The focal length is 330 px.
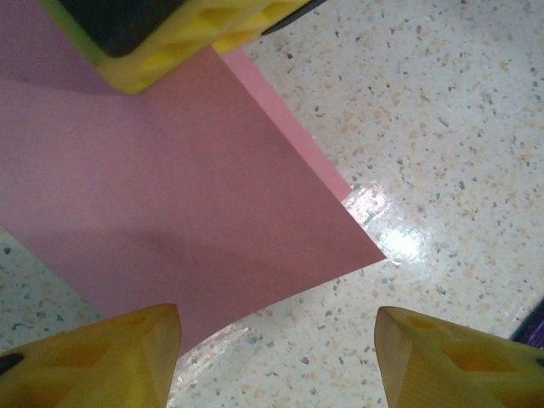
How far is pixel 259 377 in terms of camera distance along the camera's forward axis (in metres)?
0.132

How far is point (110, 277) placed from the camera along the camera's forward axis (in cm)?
11.1

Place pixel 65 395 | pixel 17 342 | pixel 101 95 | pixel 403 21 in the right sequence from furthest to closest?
pixel 403 21 → pixel 17 342 → pixel 101 95 → pixel 65 395

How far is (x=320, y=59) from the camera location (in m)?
0.129

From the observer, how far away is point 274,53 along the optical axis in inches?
4.91

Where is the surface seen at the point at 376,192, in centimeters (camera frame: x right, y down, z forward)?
(4.4, -0.5, 13.9)

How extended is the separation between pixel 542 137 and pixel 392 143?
3.26 inches

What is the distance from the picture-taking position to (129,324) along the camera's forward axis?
7.9cm

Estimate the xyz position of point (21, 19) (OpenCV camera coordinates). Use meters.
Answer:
(-0.067, -0.049, 0.087)

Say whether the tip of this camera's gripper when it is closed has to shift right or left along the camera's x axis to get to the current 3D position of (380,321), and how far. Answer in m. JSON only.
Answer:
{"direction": "right", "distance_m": 0.028}

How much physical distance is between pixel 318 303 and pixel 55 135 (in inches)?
4.32

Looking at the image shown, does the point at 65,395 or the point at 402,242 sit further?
the point at 402,242

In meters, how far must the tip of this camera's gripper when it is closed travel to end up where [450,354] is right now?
0.043

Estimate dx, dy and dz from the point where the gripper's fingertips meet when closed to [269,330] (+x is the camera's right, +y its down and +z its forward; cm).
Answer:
(-0.2, 1.6, 3.9)

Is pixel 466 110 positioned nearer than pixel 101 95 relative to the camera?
No

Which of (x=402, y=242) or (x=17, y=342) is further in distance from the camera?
(x=402, y=242)

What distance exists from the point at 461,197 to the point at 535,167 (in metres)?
0.045

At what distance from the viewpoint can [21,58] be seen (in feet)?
0.296

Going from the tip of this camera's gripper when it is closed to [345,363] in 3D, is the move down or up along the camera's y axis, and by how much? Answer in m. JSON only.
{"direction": "down", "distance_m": 0.034}

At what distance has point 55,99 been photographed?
92 mm

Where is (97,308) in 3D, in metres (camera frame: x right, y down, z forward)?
(-0.062, 0.037, 0.116)

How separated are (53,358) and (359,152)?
0.388 feet

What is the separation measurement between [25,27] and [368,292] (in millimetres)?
147

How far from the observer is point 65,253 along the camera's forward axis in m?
0.109

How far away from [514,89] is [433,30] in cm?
5.1

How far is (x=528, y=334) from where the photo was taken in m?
0.160

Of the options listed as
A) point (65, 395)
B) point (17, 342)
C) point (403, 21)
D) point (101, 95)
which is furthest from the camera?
point (403, 21)
